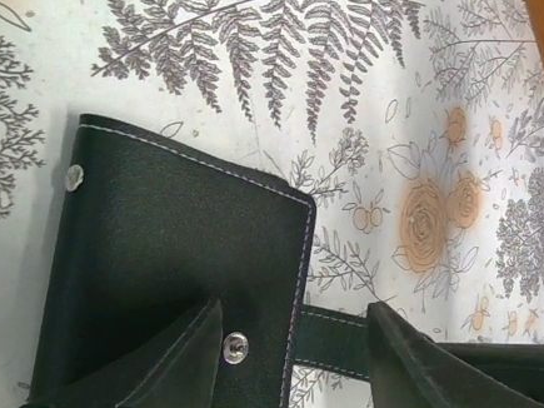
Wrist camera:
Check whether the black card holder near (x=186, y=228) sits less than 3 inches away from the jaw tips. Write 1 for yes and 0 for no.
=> 1
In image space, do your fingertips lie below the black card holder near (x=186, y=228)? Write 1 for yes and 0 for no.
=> 1
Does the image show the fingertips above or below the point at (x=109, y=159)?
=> below
